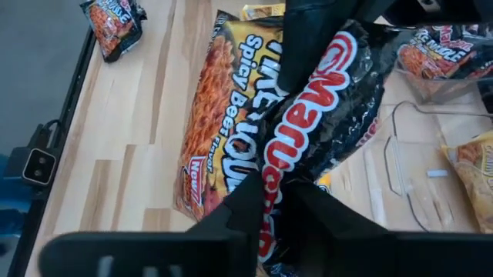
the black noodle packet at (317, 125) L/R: Right.
